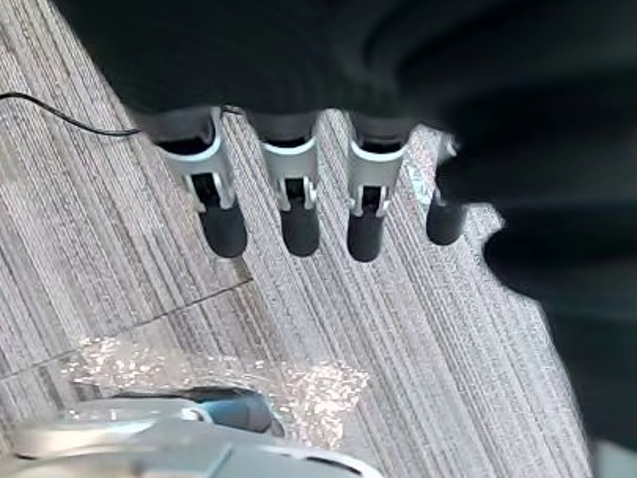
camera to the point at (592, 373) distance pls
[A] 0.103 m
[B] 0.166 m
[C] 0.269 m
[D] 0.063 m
D
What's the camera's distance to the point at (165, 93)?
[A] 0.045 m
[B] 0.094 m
B
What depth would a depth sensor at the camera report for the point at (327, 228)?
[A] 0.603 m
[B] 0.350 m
A
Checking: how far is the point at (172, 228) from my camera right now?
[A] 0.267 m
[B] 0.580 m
B
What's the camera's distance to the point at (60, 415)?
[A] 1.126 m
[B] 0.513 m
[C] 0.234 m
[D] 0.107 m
B
